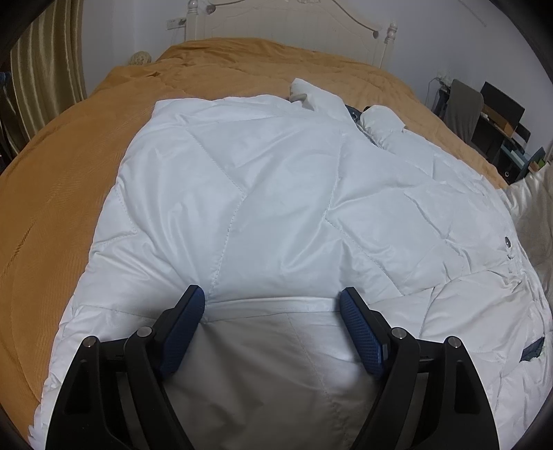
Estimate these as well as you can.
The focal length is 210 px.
Seen from the camera, pixel (154, 287) lies at a depth of 10 centimetres.
The Euclidean distance from pixel (110, 151) to pixel (326, 63) measures 118 centimetres.
The distance between the camera and pixel (439, 290) comes out to 12 centimetres.
